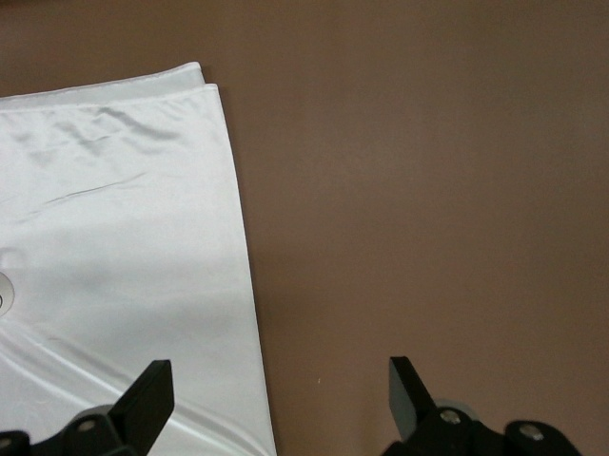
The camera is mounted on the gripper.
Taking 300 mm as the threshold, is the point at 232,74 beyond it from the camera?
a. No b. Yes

b. Yes

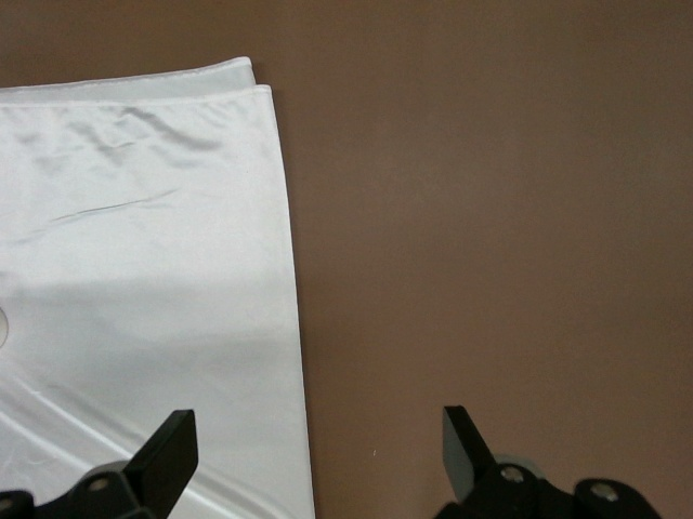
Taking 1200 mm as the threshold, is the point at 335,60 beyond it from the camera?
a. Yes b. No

b. No

